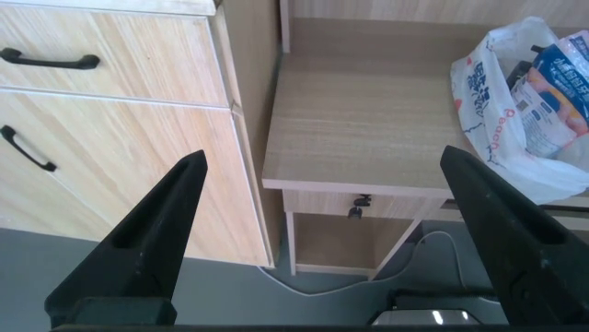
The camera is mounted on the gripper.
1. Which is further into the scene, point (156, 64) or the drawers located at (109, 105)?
drawers located at (109, 105)
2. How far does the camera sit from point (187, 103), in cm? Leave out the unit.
42.3
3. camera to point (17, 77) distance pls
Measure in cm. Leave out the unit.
42.5
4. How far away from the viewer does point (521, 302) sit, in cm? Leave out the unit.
8.4
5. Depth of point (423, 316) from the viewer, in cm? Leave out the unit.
101.7
